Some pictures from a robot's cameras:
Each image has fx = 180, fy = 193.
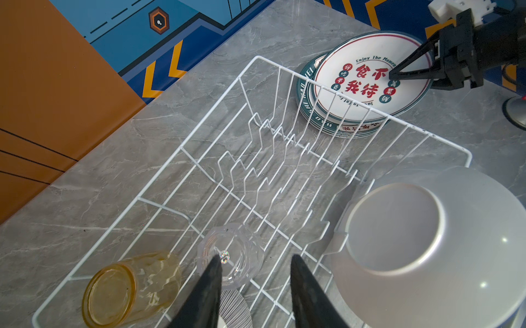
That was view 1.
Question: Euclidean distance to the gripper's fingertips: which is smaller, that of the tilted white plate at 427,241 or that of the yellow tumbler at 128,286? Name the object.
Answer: tilted white plate

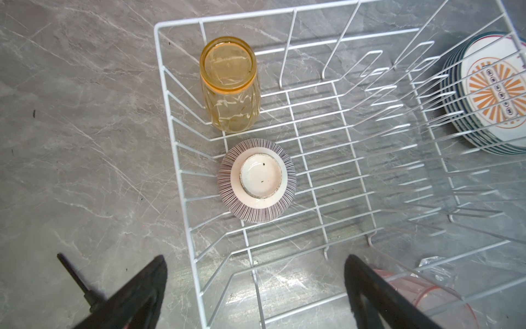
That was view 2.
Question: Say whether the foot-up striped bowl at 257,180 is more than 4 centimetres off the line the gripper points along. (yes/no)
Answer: no

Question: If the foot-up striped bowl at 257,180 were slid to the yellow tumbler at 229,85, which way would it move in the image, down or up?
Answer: up

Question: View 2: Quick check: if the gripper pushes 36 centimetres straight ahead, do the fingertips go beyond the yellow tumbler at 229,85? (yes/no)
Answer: yes

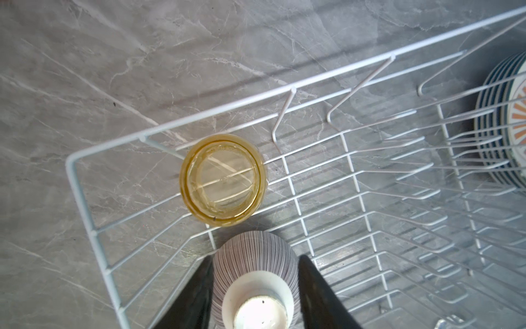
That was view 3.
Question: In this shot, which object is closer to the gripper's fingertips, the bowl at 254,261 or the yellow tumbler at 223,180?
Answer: bowl

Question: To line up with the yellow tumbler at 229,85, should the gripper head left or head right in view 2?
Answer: left

